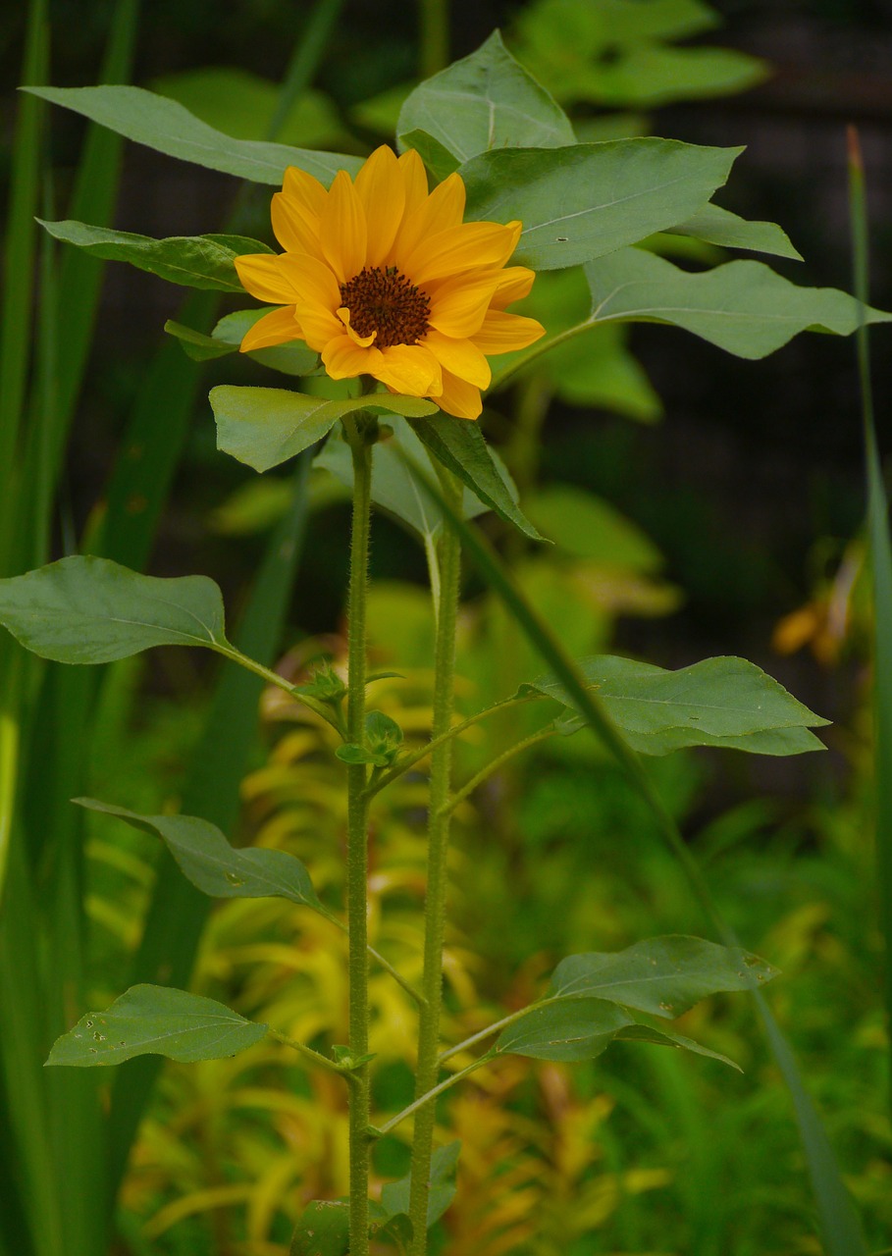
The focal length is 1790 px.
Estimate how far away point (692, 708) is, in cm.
68.0
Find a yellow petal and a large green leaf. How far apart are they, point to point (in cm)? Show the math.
Yellow petal: at (381, 201), depth ~ 67.8 cm
Large green leaf: at (191, 133), depth ~ 71.7 cm
Difference in the image plane ~ 8.6 cm
Depth difference = 71.7 - 67.8 = 3.9 cm
Straight-line distance = sqrt(difference in the image plane**2 + depth difference**2) = sqrt(8.6**2 + 3.9**2) = 9.4 cm
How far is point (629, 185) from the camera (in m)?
0.67
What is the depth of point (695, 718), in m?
0.67
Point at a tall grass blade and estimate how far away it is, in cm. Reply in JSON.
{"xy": [590, 705], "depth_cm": 56.5}
